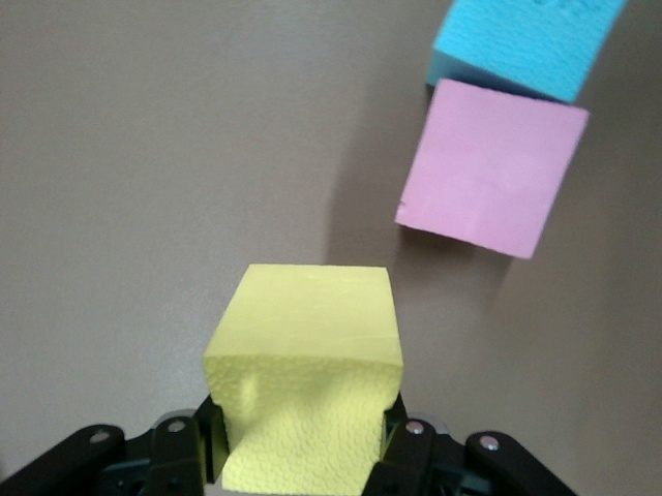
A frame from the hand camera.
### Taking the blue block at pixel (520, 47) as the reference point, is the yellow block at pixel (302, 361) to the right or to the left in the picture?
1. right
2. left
2

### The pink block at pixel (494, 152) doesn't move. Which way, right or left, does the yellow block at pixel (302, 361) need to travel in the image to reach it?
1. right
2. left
1

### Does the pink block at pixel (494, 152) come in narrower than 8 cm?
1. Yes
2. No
1

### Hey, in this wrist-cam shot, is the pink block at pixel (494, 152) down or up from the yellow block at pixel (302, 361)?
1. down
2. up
2

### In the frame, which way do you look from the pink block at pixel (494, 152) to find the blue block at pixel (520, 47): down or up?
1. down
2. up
2

